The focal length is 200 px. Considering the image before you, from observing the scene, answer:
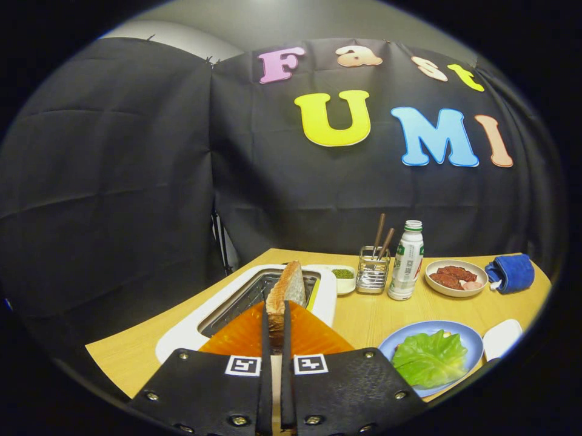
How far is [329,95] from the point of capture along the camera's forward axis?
71.8cm

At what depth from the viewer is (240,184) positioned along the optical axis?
2.920 feet

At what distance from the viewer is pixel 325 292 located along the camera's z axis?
186mm

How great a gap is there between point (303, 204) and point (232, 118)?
0.614 m

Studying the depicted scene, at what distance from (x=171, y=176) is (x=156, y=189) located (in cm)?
9.9

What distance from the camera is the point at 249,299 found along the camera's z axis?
0.209 meters

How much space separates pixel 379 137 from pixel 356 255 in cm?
55.5

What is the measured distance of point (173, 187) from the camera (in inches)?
28.63

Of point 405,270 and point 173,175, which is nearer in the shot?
point 405,270

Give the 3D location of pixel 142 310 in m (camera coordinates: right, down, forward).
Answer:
(-0.589, 0.427, 0.544)

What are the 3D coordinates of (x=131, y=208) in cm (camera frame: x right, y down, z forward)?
(-57.7, -5.0, 55.5)

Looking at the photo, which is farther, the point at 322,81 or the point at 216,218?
the point at 216,218

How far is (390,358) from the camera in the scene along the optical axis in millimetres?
189

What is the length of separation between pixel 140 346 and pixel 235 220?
769 mm

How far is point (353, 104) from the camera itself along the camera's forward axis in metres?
0.692

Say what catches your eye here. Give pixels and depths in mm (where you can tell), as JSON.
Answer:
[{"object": "blue plate", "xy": [466, 339]}, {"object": "chopstick holder", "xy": [373, 271], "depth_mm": 435}, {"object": "bottle", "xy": [406, 261], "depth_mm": 362}, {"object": "blue cloth", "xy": [511, 273]}, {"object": "table", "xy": [366, 314], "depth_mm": 343}, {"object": "white toaster", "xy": [184, 339], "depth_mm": 107}]

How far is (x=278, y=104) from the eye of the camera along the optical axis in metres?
0.791

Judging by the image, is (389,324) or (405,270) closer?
(389,324)
